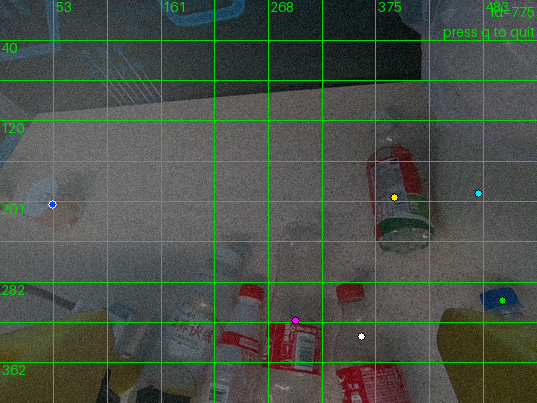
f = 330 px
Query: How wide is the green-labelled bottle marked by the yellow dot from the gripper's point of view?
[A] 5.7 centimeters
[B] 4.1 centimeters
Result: A
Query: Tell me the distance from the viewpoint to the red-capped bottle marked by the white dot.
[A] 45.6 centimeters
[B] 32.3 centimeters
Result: B
